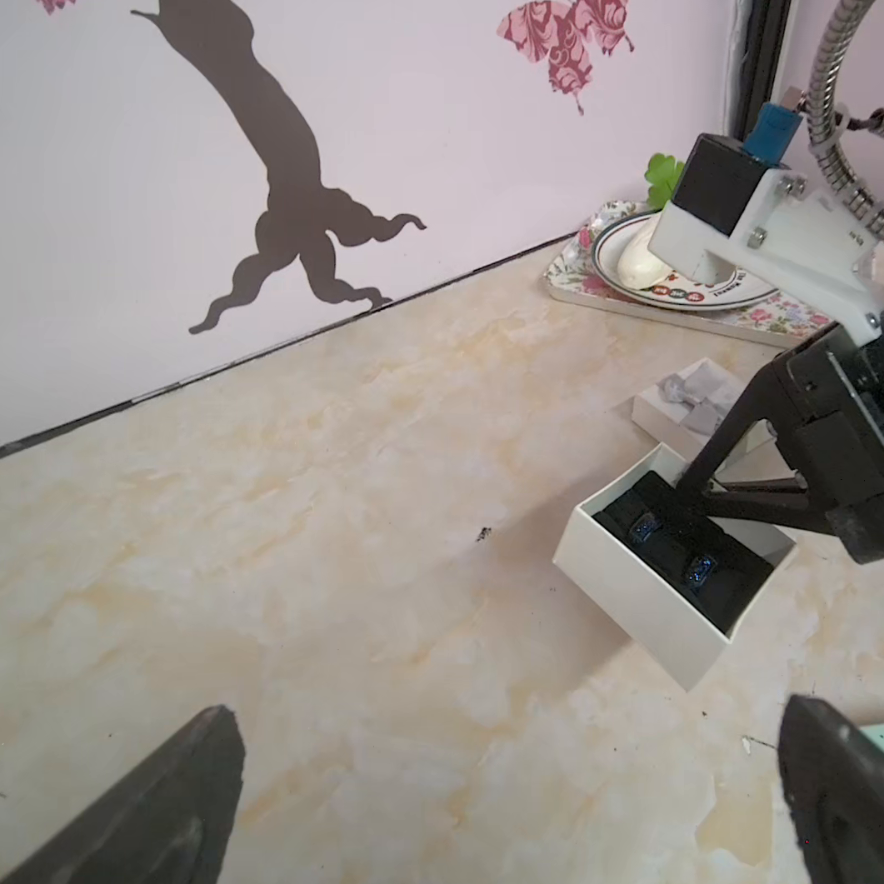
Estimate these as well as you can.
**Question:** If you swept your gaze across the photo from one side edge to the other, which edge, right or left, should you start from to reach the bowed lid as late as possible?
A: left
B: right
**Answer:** A

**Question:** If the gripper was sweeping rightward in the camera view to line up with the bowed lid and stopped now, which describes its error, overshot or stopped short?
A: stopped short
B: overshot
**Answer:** A

